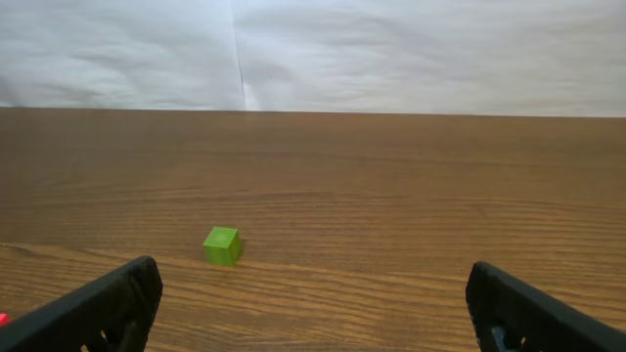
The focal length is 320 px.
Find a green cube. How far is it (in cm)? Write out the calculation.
Pixel: (222, 245)
Opposite edges: (203, 246), (241, 246)
Span in pixels = 241 - 203 = 38 px
True span ≈ 3.6 cm
Distance = focal length * true span / span in pixels = 320 * 3.6 / 38 = 30.3 cm
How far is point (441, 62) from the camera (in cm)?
55.9
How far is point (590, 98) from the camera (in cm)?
56.3
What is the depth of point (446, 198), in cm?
39.9
